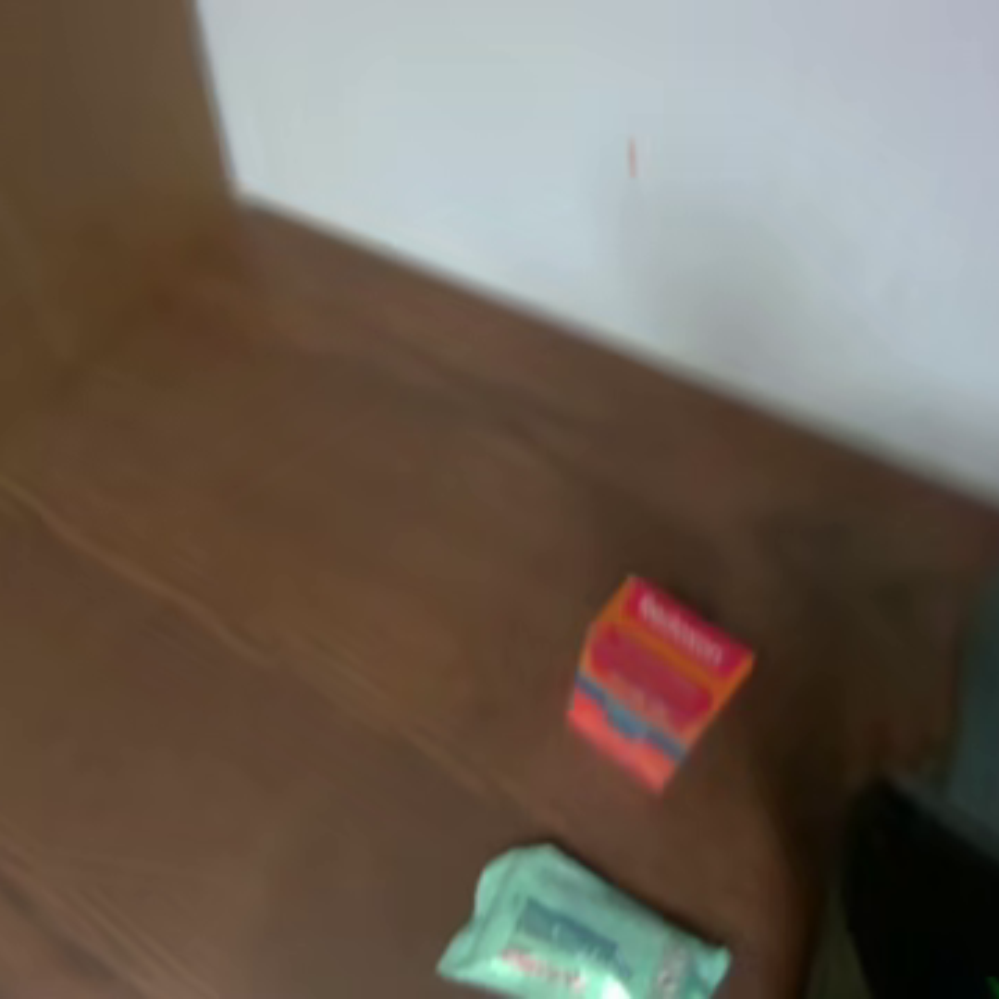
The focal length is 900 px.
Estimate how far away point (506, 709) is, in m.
0.557
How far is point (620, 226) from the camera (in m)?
0.621
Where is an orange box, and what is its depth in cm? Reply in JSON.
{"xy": [664, 667], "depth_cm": 42.2}
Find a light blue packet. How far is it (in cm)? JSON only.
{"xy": [559, 942], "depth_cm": 45.7}
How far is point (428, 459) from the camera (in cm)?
65.8
